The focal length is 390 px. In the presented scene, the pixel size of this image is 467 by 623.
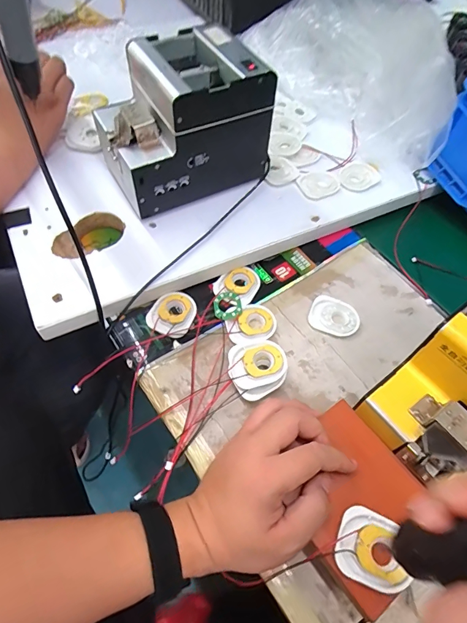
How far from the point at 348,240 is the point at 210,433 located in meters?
0.316

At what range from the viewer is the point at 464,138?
514mm

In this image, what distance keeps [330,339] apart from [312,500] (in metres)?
0.196

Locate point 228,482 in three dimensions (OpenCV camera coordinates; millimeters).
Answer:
(-4, 132, 304)

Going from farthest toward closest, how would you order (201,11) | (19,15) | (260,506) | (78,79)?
(201,11) > (78,79) > (19,15) > (260,506)

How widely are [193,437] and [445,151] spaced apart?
0.492 m

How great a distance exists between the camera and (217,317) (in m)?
0.455

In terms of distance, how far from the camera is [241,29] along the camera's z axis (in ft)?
2.397

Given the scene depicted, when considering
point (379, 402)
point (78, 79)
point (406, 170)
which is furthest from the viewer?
point (78, 79)

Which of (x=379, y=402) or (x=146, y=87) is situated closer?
(x=379, y=402)

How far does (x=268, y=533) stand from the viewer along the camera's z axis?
28.4 centimetres

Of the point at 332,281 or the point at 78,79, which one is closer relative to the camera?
the point at 332,281

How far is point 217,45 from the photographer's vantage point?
445mm

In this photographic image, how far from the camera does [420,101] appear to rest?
495 millimetres

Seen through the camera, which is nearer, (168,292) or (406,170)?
(168,292)

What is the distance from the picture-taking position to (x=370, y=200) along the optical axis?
53.3cm

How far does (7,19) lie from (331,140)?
18.21 inches

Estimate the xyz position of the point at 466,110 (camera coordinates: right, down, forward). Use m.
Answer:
(0.286, -0.246, 0.481)

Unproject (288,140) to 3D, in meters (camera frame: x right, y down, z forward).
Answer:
(0.082, -0.254, 0.585)

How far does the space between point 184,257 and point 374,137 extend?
320 millimetres

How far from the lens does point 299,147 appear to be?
56.8cm

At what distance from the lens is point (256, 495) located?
0.287 metres

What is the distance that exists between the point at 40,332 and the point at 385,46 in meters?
0.568
